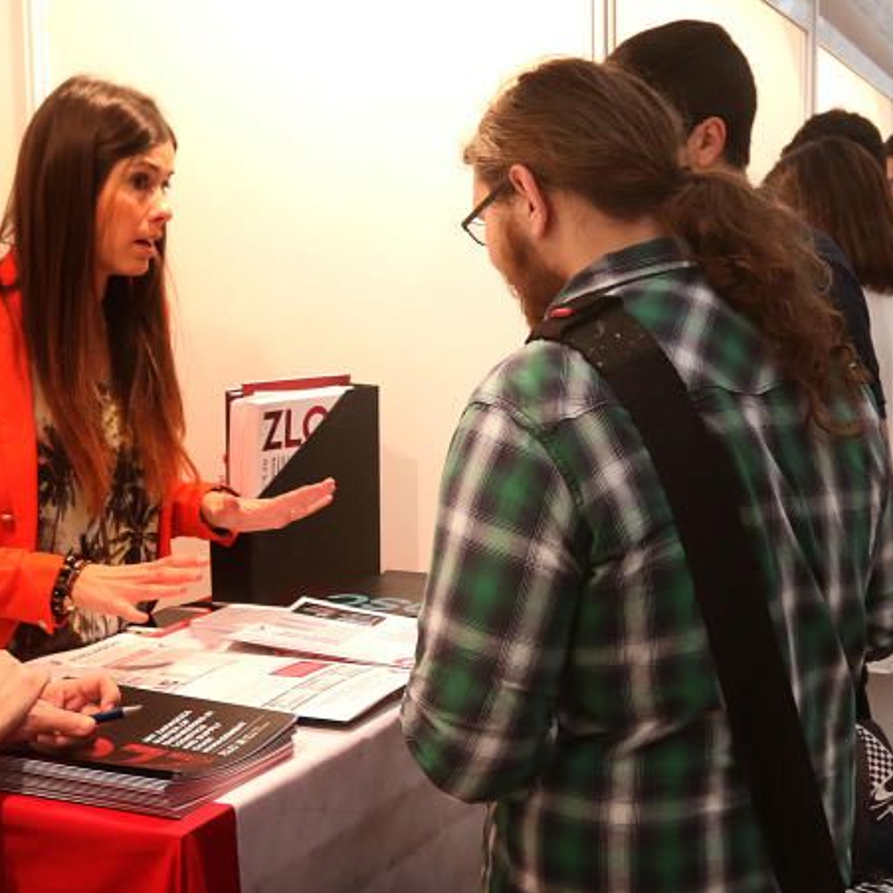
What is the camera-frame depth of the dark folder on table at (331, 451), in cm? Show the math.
Edge pixels: (352, 385), (350, 594)
Physical span parallel to the image plane: about 36.8 cm
Span in pixels = sqrt((352 - 350)^2 + (594 - 385)^2) = 209 px
Focal length: about 1460 px
Distance = focal length * physical span / span in pixels = 1460 * 36.8 / 209 = 257.1 cm
